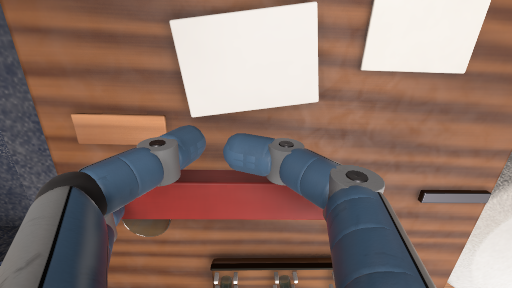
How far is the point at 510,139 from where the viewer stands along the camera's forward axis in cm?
41.4

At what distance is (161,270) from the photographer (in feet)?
1.656

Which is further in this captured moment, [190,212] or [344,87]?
[344,87]

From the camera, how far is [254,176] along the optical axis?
0.136 metres

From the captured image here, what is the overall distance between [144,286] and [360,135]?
53.9cm

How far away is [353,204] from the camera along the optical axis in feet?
0.221

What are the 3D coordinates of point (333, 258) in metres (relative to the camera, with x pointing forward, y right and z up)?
(0.060, 0.019, -0.029)

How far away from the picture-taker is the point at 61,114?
14.49 inches

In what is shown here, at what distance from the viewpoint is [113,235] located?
0.112m

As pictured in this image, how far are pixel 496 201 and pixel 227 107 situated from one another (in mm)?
1221

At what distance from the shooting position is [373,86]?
1.211 ft

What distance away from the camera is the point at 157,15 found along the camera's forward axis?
0.321m

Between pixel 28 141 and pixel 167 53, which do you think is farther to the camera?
pixel 28 141

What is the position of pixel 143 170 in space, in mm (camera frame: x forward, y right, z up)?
(88, -41, -10)

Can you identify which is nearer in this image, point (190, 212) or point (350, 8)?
point (190, 212)

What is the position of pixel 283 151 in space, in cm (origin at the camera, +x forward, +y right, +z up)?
(9.9, 1.1, -0.3)

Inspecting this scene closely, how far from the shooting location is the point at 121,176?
0.268ft

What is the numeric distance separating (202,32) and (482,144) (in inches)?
19.43

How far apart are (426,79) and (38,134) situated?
0.667 meters

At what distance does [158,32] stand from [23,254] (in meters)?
0.342

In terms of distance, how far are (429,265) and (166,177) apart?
25.61 inches

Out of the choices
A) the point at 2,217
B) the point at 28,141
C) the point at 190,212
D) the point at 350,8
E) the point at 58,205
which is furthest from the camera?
the point at 2,217

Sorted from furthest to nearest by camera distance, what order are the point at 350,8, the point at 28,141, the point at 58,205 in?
1. the point at 28,141
2. the point at 350,8
3. the point at 58,205
